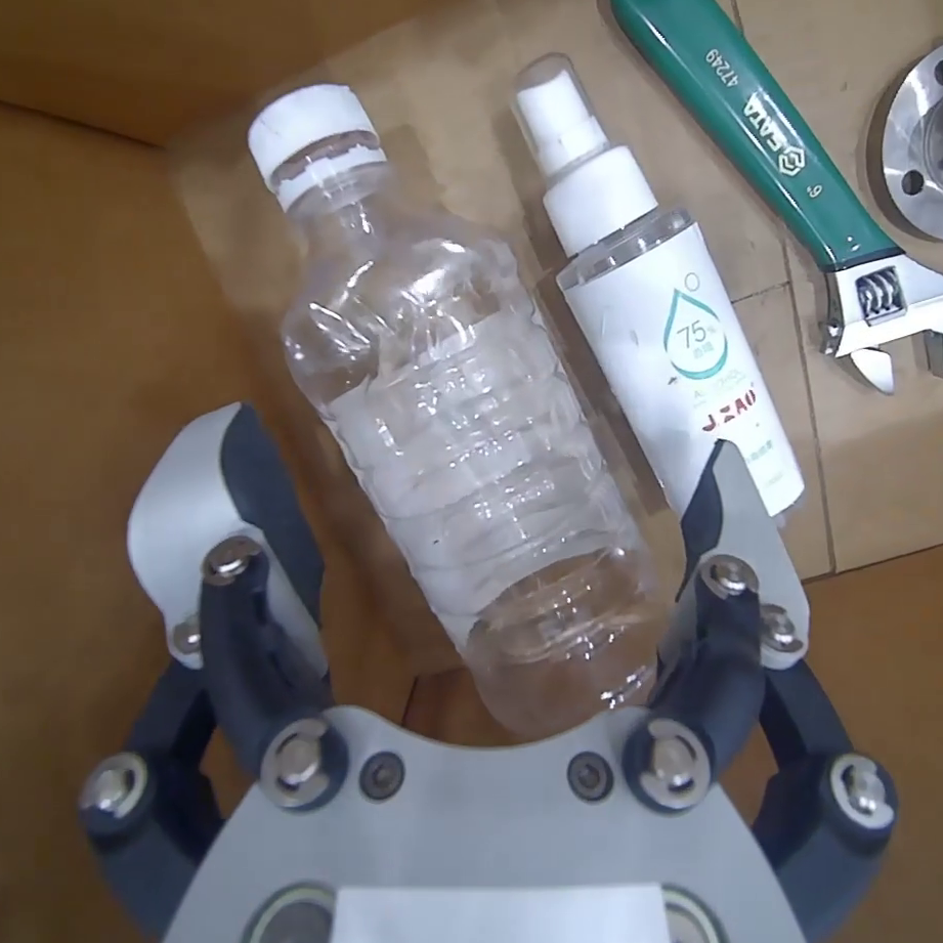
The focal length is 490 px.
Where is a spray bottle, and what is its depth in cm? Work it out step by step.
Pixel: (662, 296)
Edge pixels: (578, 323), (713, 262)
Span in the image = sqrt((713 - 578)^2 + (323 - 262)^2) = 148 px
True span ≈ 3.9 cm
Depth = focal length * true span / span in the image = 490 * 3.9 / 148 = 12.9 cm
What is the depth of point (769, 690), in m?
0.080
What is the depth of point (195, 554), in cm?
8.7
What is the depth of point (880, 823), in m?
0.060
